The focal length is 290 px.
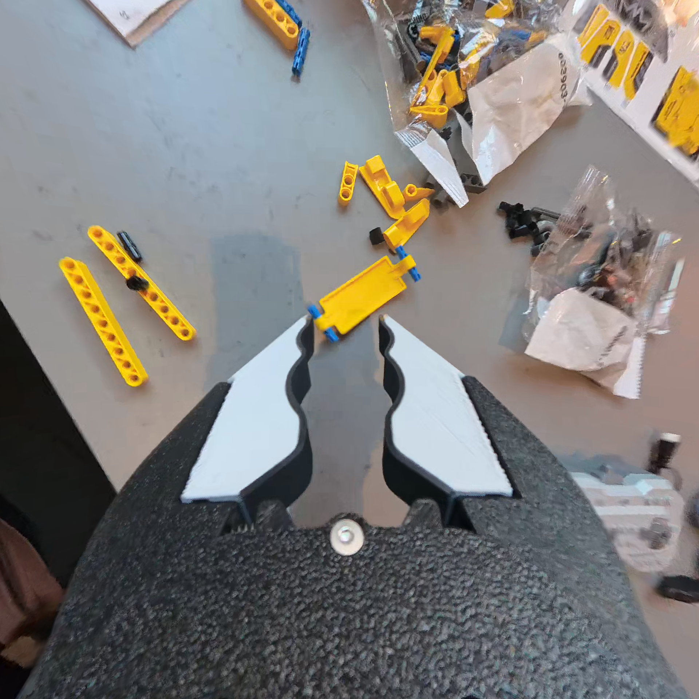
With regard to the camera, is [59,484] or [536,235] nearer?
[536,235]

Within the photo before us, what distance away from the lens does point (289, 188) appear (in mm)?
175

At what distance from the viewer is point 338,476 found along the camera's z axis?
0.621ft

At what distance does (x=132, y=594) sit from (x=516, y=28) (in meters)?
0.287

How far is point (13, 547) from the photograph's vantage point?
22.3 cm

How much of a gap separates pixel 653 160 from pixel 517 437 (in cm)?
28.4

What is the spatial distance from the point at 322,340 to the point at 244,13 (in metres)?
0.188

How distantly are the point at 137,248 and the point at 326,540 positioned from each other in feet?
0.596

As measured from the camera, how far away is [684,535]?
24.1 centimetres

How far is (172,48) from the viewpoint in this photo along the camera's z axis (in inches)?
6.26

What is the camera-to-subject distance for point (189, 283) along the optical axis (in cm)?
16.8

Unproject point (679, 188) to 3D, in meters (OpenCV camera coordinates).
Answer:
(0.252, -0.123, 0.224)

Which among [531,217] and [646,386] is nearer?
[531,217]

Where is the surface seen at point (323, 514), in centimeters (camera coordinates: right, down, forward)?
(-1.7, 10.6, 18.9)

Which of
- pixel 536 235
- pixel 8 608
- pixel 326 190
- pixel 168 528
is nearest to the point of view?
pixel 168 528

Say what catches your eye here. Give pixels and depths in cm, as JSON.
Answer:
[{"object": "curved yellow panel", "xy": [363, 295], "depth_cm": 18.2}, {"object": "small black pin", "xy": [136, 283], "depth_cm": 15.0}]

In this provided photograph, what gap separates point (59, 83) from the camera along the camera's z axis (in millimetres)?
150

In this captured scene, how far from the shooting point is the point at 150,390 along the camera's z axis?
16.7 cm
